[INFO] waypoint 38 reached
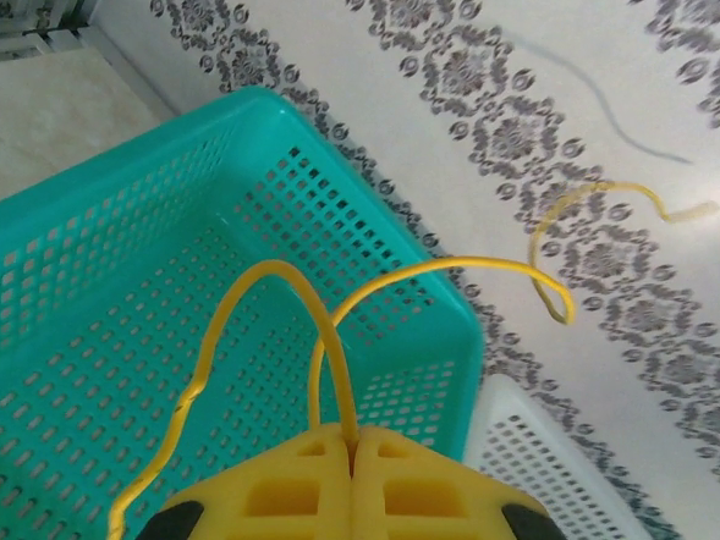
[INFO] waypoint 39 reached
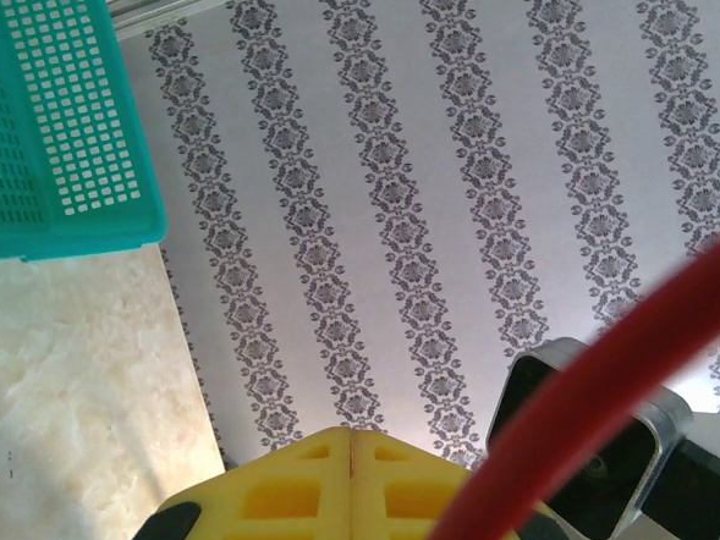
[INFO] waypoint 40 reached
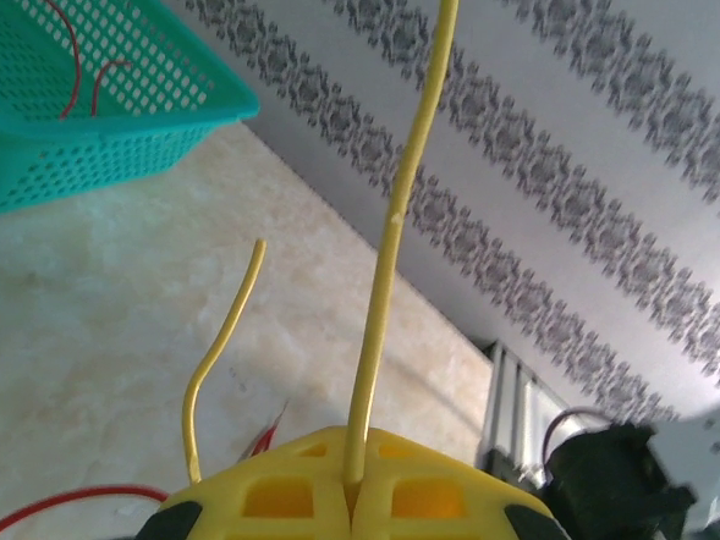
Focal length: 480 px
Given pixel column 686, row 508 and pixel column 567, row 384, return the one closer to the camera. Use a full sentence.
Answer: Between pixel column 686, row 508 and pixel column 567, row 384, the one more in the foreground is pixel column 686, row 508.
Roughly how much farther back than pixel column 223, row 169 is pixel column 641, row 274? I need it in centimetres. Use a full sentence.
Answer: How much farther pixel column 641, row 274 is than pixel column 223, row 169 from the camera: 8.0 cm.
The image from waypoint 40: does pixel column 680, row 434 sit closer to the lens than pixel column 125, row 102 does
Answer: Yes
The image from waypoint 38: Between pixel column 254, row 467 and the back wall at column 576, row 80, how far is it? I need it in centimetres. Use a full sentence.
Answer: The 3D distance between the back wall at column 576, row 80 and pixel column 254, row 467 comes to 33.6 cm.
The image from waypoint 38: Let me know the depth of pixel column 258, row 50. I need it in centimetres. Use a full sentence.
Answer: The camera is separated from pixel column 258, row 50 by 39.1 cm.
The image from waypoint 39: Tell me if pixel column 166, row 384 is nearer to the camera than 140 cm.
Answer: Yes
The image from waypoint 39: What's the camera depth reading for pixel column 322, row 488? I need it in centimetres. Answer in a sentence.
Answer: The distance from the camera to pixel column 322, row 488 comes out to 6.9 cm.
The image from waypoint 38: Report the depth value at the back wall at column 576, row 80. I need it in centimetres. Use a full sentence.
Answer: Along the camera's viewing axis, the back wall at column 576, row 80 is 32.3 cm out.
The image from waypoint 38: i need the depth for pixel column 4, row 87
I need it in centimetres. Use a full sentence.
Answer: Along the camera's viewing axis, pixel column 4, row 87 is 32.7 cm out.
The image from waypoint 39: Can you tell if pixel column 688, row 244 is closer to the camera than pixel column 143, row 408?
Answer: No
